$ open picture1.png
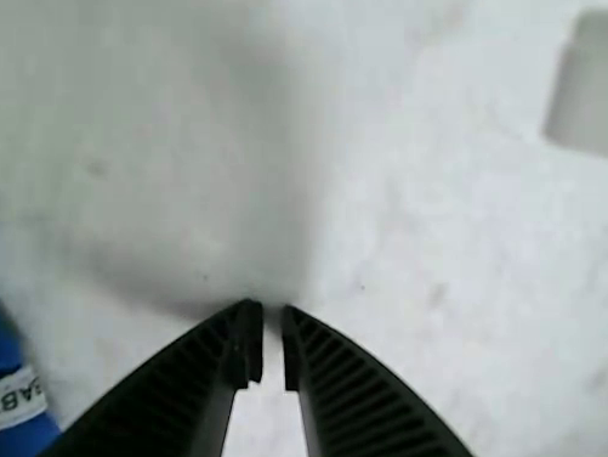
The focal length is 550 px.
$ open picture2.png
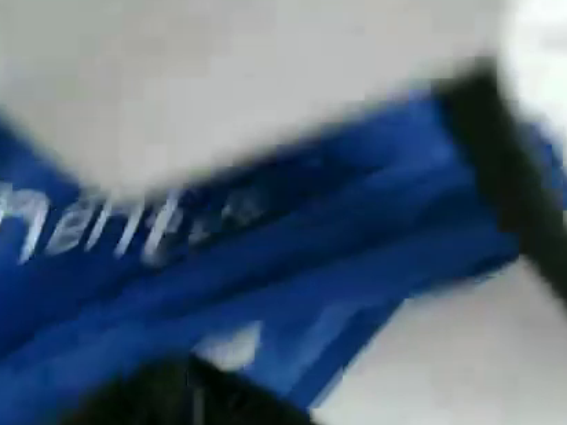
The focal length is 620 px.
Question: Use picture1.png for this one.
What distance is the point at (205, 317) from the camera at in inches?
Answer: 6.4 in

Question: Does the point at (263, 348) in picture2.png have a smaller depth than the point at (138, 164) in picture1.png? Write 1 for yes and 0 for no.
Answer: 0

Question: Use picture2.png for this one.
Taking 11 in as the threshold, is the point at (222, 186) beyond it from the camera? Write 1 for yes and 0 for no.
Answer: 0

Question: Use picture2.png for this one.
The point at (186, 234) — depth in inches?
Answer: 6.1 in

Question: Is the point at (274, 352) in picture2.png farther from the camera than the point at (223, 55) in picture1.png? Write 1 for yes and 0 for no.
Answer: 1

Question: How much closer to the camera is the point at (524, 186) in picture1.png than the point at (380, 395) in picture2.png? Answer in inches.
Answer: 1.5 in

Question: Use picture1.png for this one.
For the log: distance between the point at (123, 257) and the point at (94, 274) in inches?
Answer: 0.4 in

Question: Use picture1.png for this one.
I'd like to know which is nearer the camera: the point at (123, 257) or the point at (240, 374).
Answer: the point at (240, 374)

